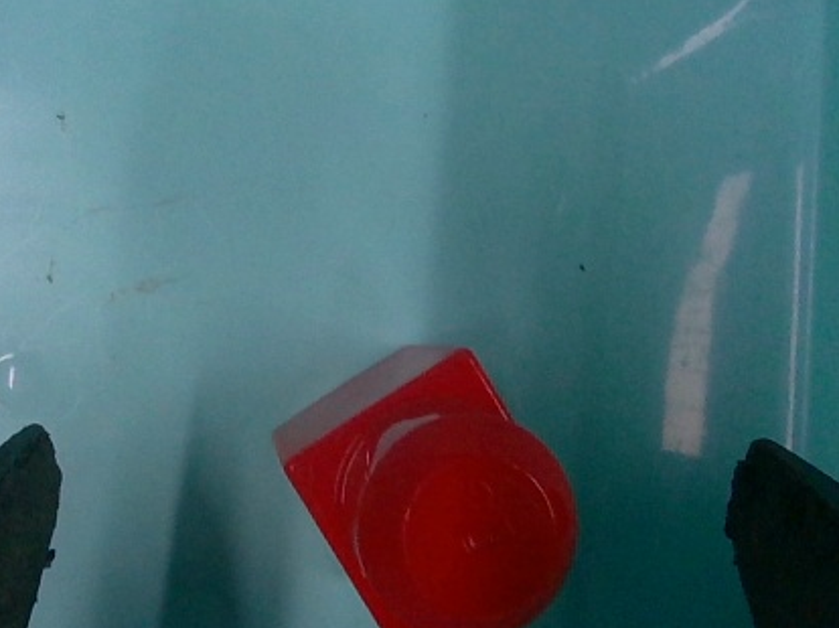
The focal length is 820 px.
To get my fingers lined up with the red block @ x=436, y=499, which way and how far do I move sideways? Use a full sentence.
The side-to-side move that centers the gripper on the red block @ x=436, y=499 is 0.5 cm right.

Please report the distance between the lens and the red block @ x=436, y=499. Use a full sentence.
The red block @ x=436, y=499 is at a depth of 9.3 cm.

